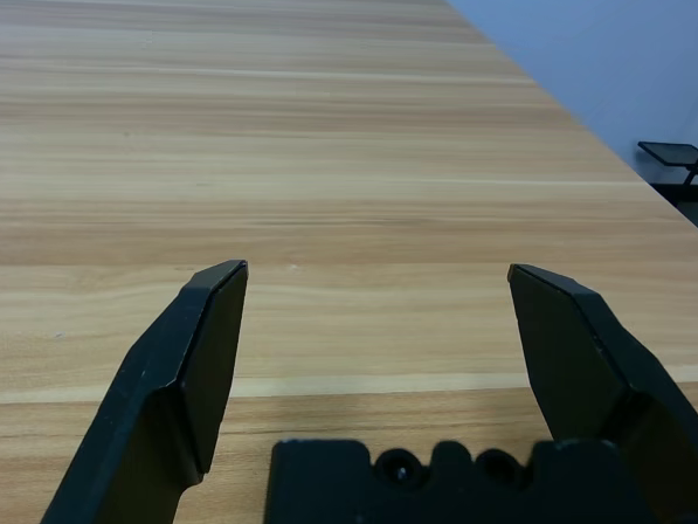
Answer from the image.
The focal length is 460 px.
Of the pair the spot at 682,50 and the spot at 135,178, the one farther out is the spot at 682,50.
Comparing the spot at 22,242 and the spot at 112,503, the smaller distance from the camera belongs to the spot at 112,503.
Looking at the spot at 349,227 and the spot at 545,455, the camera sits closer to the spot at 545,455.
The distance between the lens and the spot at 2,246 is 23.7 centimetres.
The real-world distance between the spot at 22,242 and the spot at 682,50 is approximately 111.6 centimetres.
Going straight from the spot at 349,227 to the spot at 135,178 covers 14.6 centimetres.
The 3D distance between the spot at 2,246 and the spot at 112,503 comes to 23.3 centimetres.
